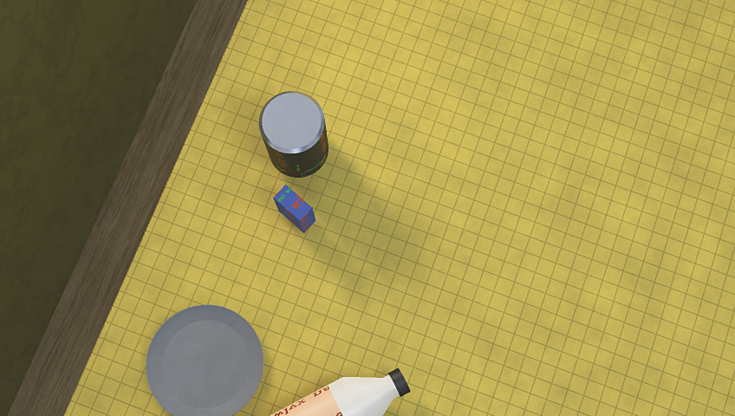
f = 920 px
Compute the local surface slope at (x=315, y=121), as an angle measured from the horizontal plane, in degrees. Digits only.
0
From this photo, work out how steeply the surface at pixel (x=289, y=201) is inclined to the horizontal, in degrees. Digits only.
0
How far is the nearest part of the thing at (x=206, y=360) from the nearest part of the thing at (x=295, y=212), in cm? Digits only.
12.3
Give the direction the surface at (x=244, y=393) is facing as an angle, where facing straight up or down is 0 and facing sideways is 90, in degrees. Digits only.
24
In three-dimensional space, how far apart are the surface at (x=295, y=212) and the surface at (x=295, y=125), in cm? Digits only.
10.0
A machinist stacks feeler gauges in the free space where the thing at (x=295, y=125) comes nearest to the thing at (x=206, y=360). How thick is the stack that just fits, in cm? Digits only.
17.6
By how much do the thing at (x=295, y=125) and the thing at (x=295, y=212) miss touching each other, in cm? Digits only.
2.6
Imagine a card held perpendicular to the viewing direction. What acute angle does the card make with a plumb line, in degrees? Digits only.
77
